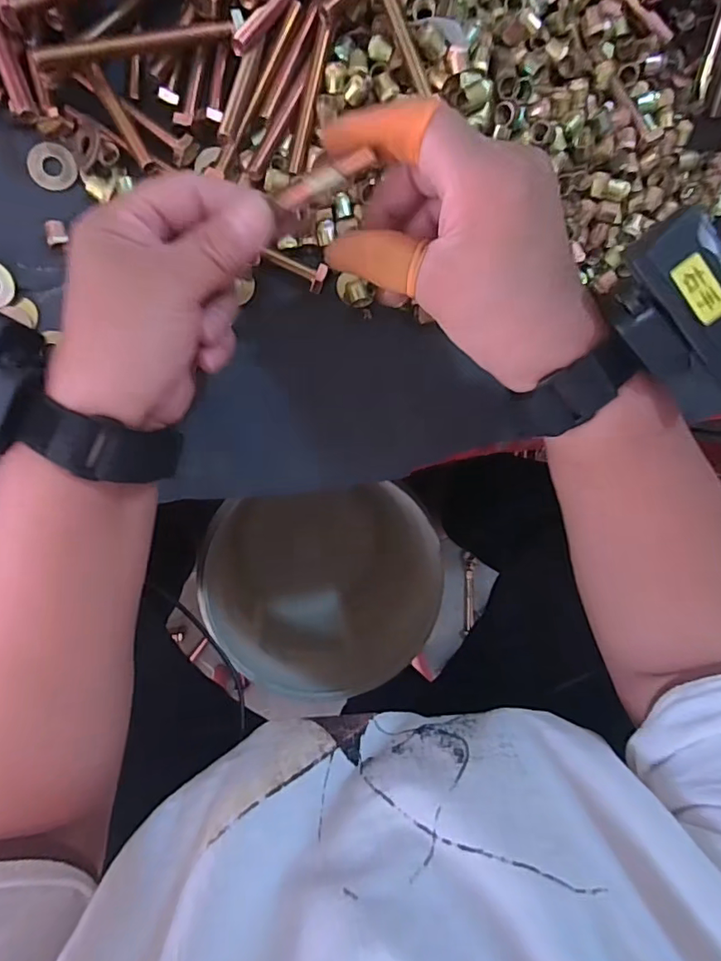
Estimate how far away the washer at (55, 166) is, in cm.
28.6
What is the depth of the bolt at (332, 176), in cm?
21.2
